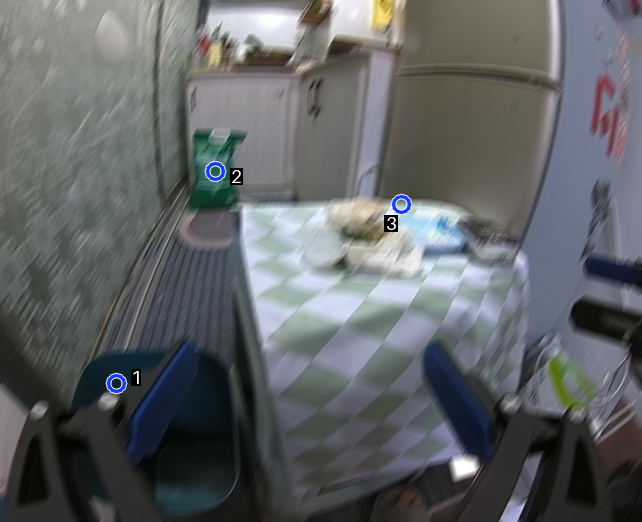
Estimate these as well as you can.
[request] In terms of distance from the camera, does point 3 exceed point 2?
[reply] No
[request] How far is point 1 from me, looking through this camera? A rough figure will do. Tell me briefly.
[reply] Approximately 0.31 metres.
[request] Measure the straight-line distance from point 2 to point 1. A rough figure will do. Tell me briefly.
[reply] 1.20 metres
